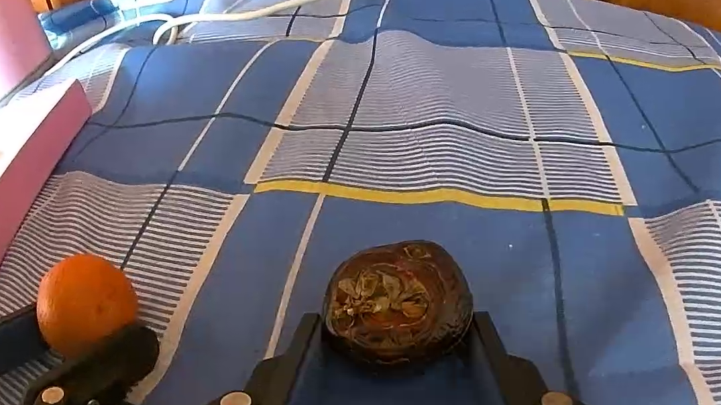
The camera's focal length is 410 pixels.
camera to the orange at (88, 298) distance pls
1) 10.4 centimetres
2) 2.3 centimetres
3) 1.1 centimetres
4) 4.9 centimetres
1
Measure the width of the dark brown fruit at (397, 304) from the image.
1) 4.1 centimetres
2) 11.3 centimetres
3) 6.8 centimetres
1
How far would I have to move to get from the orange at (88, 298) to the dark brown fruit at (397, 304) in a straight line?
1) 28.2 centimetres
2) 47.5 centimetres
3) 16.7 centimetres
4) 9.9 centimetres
4
